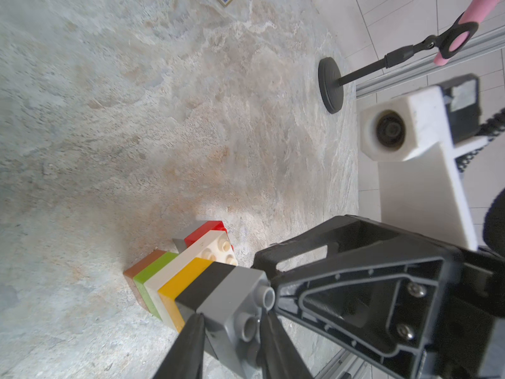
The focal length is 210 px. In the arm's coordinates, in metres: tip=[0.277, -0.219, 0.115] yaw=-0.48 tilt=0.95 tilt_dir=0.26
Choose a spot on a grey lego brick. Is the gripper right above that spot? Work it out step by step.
Grey lego brick: pixel (230, 303)
Spot straight below the gripper: (233, 318)
Error right in the picture ≈ -0.005 m
Error up in the picture ≈ 0.009 m
Picture right, in the arm's axes = (cos(yaw), sin(yaw)) = (cos(-0.48), sin(-0.48)) = (0.887, -0.462)
Picture up, in the arm's axes = (-sin(yaw), cos(yaw)) = (0.462, 0.887)
Move = error right · picture right + error up · picture up = -0.005 · (0.887, -0.462) + 0.009 · (0.462, 0.887) = (0.000, 0.010) m
New position = tip + move = (0.277, -0.219) + (0.000, 0.010) = (0.277, -0.209) m
Distance to move = √(0.000² + 0.010²) = 0.010 m
Lined up (within 0.02 m)? 0.010 < 0.02, so yes
